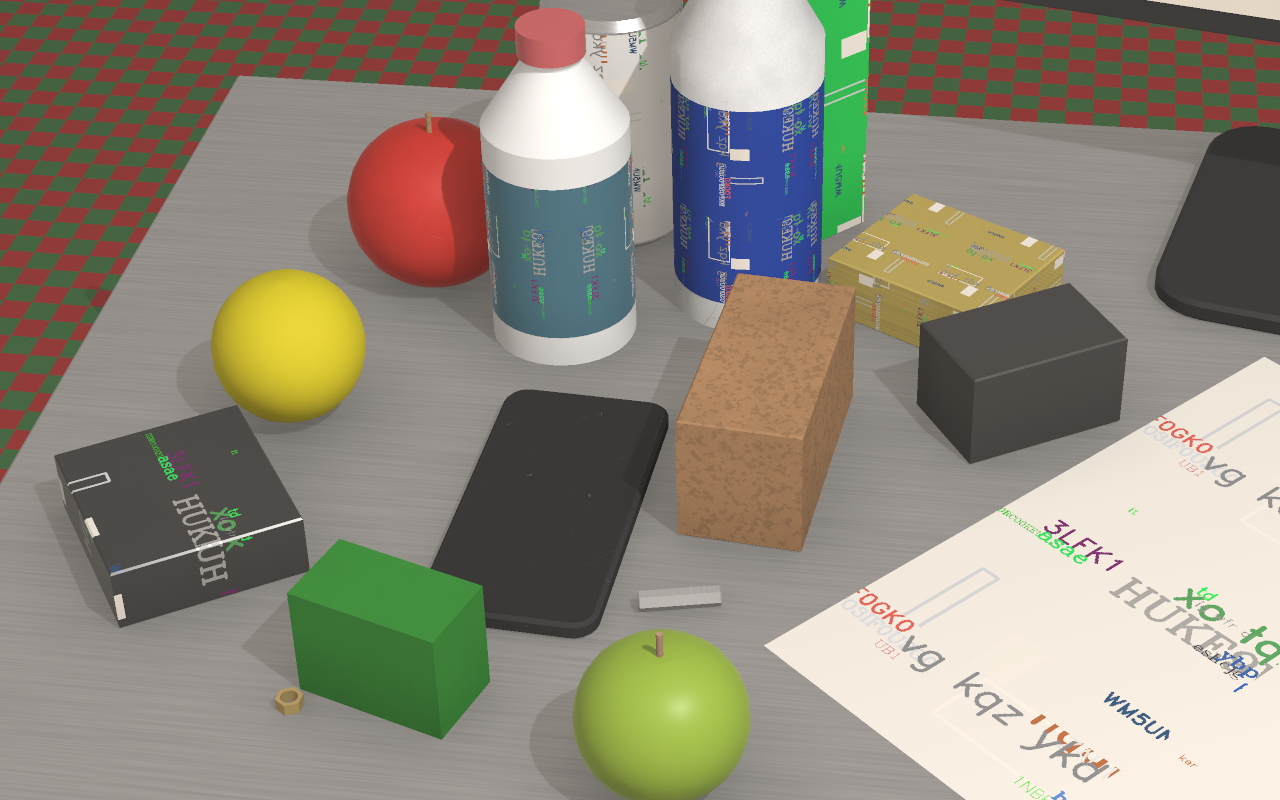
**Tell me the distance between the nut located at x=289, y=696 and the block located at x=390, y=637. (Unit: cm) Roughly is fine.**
6

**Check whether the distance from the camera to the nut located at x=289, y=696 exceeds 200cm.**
No.

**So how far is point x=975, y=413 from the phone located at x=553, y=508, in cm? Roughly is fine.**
18

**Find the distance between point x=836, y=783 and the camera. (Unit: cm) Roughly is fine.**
95

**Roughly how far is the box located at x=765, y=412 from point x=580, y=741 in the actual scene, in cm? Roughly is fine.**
18

